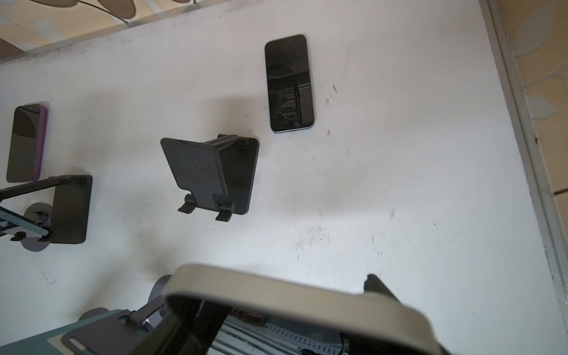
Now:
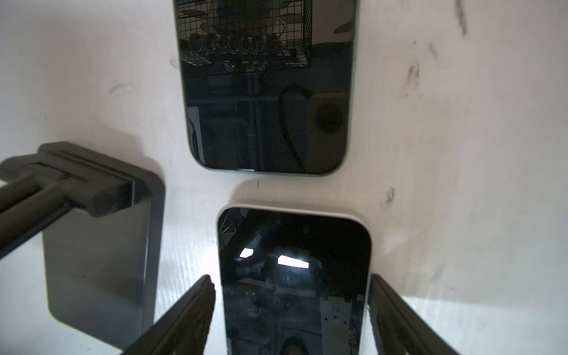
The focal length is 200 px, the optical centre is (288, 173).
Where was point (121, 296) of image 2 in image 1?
[238, 188]
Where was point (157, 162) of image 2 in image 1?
[255, 137]
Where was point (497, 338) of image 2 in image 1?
[368, 172]
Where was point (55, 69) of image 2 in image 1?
[226, 116]
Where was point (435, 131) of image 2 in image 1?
[332, 115]
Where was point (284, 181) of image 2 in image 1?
[295, 136]
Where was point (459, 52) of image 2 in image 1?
[333, 97]
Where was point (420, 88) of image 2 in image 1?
[326, 106]
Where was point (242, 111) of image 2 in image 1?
[282, 117]
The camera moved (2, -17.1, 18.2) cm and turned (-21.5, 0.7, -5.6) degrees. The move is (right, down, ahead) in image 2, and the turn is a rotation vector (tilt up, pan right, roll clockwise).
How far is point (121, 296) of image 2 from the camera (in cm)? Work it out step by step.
Same point in image 1: (238, 188)
Lens distortion: small, but non-square pixels can throw off triangulation
Depth ≈ 11.8 cm
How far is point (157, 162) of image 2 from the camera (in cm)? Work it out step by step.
Same point in image 1: (255, 137)
Lens distortion: small
With the camera's turn undone = (255, 137) rotated by (21.5, -0.7, 5.6) degrees = (255, 45)
Shift in y = 45 - 162 = -117 px
Pixels from centre = 45 - 173 = -128 px
Depth = (focal length · move down - pixels from centre · move ahead) / shift = (200 · (-17.1) - (-128) · 18.2) / (-117) = (-3420 - (-2329.6)) / (-117) = -1090.4 / (-117) = 9.3 cm
